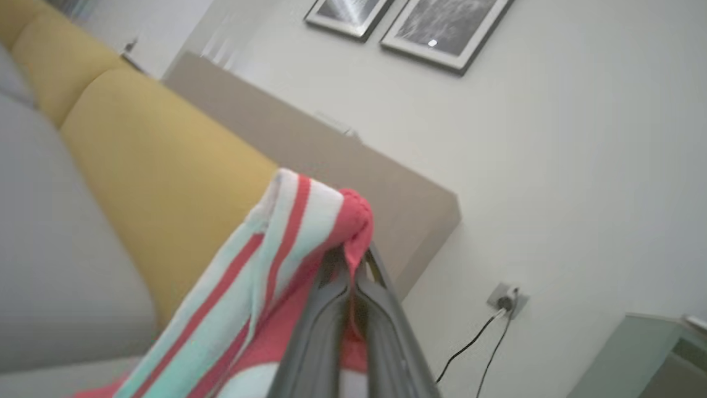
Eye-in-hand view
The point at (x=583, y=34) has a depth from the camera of 41.8 inches.
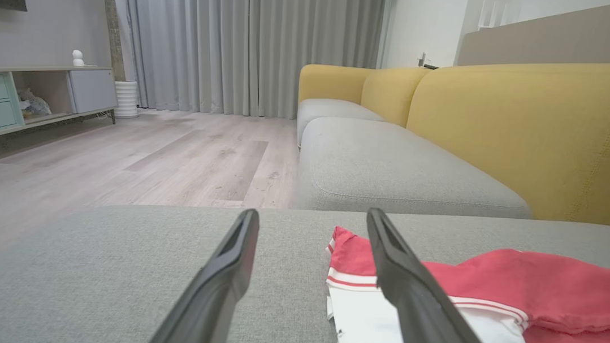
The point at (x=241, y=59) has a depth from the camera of 136.9 inches.
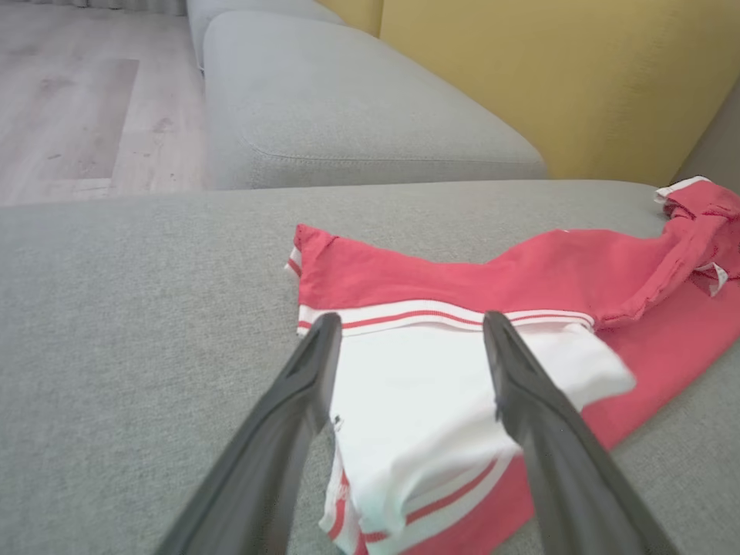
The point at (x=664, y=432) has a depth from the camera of 7.5 inches.
